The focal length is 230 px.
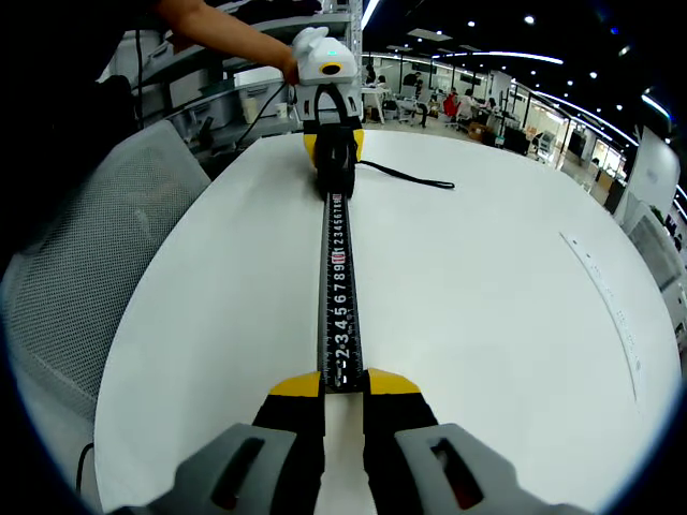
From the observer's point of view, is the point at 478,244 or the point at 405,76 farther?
the point at 405,76

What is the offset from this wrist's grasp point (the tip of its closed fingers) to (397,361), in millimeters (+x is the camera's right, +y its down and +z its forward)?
(28, 0, 10)

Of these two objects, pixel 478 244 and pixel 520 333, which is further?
pixel 478 244

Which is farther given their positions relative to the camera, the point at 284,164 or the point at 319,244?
the point at 284,164

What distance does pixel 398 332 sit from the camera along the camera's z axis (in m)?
0.15

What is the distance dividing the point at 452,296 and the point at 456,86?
20.579 ft

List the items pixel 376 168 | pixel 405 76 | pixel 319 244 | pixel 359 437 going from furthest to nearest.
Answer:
pixel 405 76, pixel 376 168, pixel 319 244, pixel 359 437

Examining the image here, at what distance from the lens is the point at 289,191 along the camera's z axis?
28.6 cm

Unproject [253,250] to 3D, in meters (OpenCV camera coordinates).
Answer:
(-0.092, -0.015, 0.208)

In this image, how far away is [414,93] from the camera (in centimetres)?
394.2

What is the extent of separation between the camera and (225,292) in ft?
0.56

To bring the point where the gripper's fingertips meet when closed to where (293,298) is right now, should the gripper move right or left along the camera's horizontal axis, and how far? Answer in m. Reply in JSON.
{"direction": "left", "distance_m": 0.046}

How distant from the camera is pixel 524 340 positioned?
0.14 metres

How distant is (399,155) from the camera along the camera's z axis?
1.278ft

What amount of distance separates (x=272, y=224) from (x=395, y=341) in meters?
0.17

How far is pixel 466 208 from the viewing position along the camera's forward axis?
0.26 metres

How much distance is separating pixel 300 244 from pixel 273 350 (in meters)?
0.11

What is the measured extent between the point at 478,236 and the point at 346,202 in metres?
0.15

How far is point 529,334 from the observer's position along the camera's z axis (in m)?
0.14

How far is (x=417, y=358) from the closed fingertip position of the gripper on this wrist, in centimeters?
4.2

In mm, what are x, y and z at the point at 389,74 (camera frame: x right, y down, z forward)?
(992, -4652, 3996)

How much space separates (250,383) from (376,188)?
265mm

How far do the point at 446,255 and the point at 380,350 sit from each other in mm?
114

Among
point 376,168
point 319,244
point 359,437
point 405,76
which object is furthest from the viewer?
point 405,76

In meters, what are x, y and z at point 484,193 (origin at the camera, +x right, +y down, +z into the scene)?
(0.214, -0.113, 0.297)

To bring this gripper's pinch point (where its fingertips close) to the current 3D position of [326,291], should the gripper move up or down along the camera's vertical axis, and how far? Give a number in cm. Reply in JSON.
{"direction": "up", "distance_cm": 4.4}

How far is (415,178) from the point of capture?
0.30 metres
